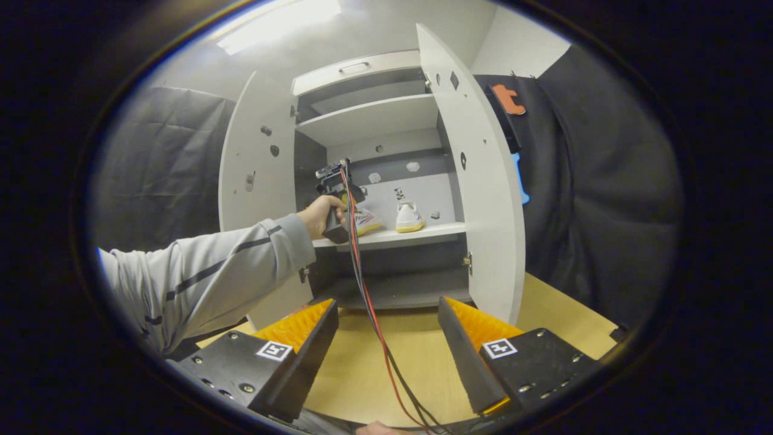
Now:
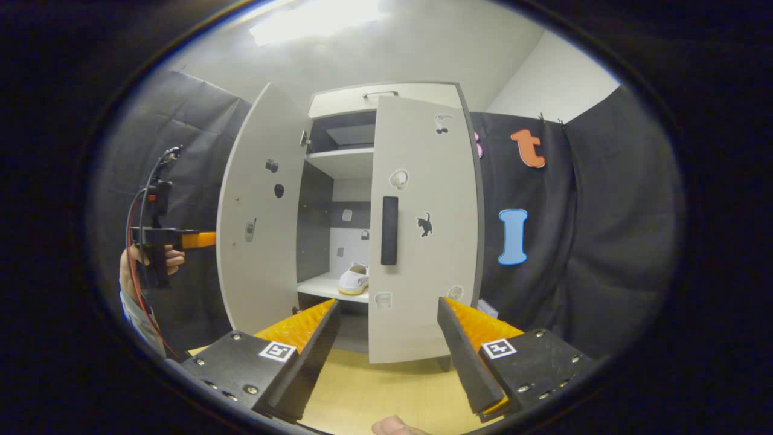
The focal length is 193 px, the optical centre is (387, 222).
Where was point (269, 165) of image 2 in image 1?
[263, 129]
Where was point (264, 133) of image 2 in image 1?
[257, 104]
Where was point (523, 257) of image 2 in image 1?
[526, 198]
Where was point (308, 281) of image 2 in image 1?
[313, 239]
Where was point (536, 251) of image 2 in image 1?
[538, 190]
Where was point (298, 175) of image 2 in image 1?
[291, 141]
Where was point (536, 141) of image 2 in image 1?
[512, 93]
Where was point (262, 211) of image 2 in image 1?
[260, 167]
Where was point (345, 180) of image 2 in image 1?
[337, 147]
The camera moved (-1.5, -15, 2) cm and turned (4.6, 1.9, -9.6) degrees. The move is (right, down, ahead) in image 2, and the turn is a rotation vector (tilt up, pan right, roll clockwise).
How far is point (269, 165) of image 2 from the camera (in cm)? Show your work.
In image 1: (263, 129)
Lens distortion: too large to triangulate
Depth ≈ 37.6 cm
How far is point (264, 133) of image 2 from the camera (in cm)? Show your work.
In image 1: (257, 104)
Lens distortion: too large to triangulate
Depth ≈ 33.5 cm
